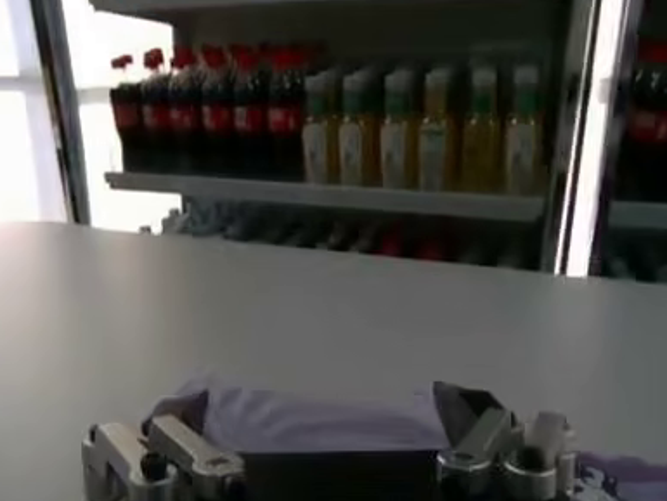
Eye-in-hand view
Looking at point (x=229, y=91) and point (x=4, y=122), the camera sits closer to point (x=229, y=91).
Seen from the camera, point (x=201, y=30) lies at a depth of 107.2 cm.
Point (x=7, y=146) sits 217.1 cm from the camera.
From where the picture was taken, point (x=226, y=30) is about 105.3 cm away.
The depth of point (x=352, y=30) is 98.1 cm.
The estimated depth of point (x=68, y=85) from the camera is 114.7 cm.
Going straight from point (x=4, y=122) to point (x=352, y=30) covers 172.4 cm.
